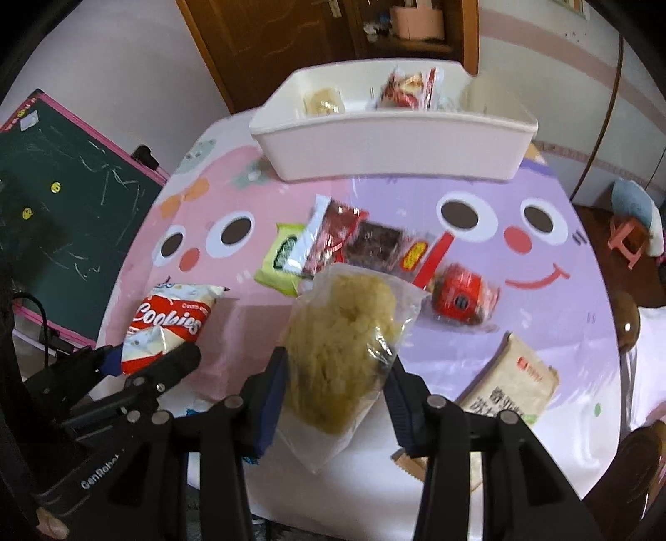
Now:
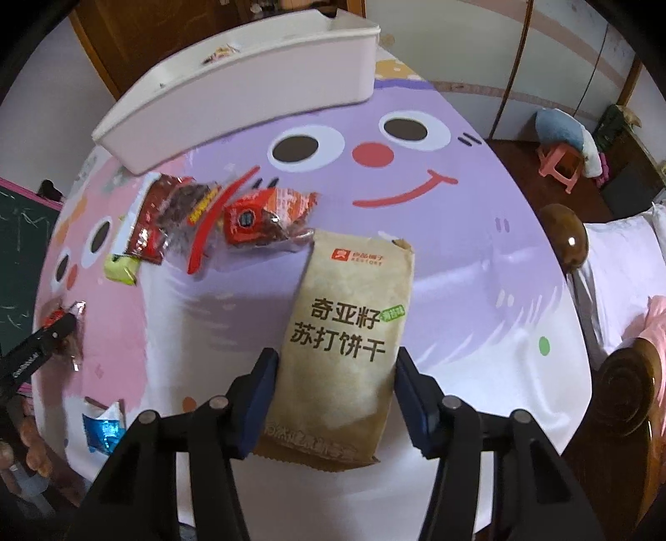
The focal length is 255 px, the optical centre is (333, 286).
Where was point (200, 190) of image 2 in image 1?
[392, 233]
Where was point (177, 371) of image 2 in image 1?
hidden
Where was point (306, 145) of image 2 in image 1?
[468, 215]
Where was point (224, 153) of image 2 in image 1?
[392, 196]
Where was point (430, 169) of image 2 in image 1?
[554, 263]
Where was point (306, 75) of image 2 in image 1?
[476, 149]
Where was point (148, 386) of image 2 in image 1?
hidden
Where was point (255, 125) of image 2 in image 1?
[418, 175]
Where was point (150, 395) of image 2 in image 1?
hidden
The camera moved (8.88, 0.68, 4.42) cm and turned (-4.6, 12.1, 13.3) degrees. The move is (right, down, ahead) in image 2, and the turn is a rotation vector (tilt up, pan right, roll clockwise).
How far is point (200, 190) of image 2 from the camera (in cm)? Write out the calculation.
Same point in image 1: (392, 233)
Lens distortion: too large to triangulate
Depth by eye ≈ 15.9 cm
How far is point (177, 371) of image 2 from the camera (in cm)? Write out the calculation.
Same point in image 1: hidden, so can't triangulate
Depth by eye ≈ 13.8 cm
